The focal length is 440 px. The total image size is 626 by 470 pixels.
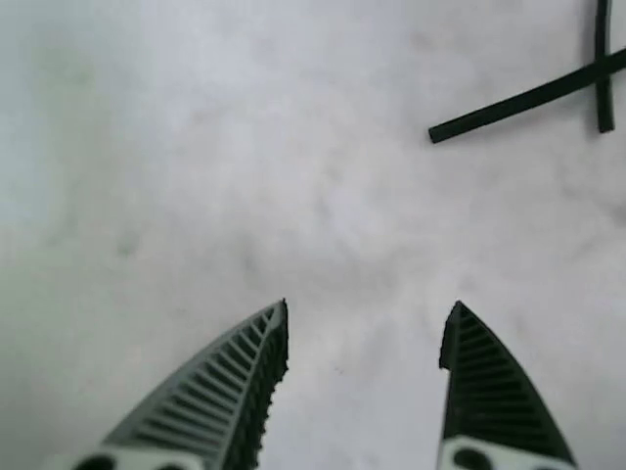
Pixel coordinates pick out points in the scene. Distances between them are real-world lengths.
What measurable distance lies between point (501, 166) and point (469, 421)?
0.233 feet

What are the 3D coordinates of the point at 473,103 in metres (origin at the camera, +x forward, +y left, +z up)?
(0.123, -0.047, 0.035)

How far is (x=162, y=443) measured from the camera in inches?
3.15

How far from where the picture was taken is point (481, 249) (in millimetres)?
127

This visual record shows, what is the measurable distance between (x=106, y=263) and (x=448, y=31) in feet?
0.391

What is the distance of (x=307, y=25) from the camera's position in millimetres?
125

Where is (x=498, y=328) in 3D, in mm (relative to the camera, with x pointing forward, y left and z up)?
(128, -56, -28)

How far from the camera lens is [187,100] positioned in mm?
130

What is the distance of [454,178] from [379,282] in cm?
3.6

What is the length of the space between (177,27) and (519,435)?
5.12 inches

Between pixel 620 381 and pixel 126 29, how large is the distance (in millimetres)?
174

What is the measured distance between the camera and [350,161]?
12.8 cm

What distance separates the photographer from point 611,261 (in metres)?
0.124

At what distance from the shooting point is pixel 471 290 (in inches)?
5.03

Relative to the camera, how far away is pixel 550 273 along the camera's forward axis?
126 mm

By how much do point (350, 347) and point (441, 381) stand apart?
0.028 meters

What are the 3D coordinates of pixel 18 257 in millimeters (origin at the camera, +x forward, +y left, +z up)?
(137, 88, -8)

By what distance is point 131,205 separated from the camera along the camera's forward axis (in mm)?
134
